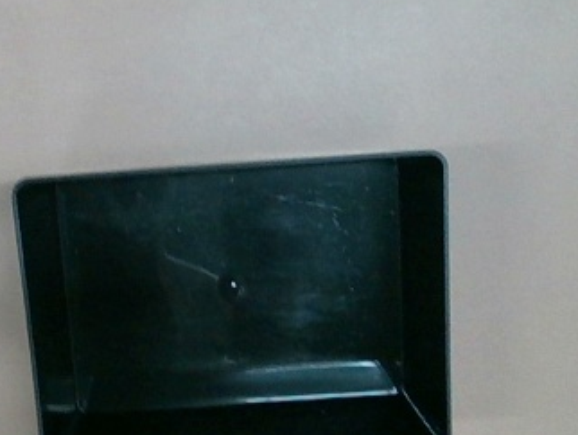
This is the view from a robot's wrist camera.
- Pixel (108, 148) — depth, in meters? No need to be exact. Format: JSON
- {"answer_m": 0.59}
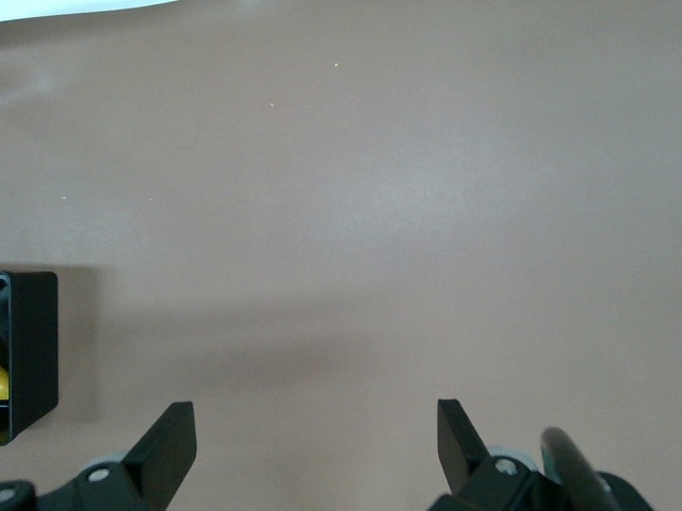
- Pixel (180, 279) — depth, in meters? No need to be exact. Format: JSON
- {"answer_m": 0.64}
